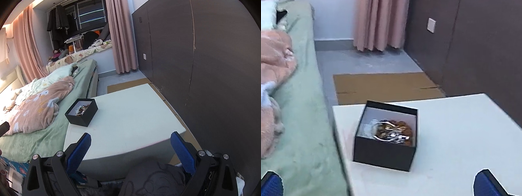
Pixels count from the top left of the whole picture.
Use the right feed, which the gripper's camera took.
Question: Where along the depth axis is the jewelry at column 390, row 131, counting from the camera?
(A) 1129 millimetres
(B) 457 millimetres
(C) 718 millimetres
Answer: (B) 457 millimetres

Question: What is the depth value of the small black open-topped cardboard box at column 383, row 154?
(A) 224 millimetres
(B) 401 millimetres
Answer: (B) 401 millimetres

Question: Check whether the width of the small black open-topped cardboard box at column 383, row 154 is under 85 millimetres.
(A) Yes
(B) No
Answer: (B) No

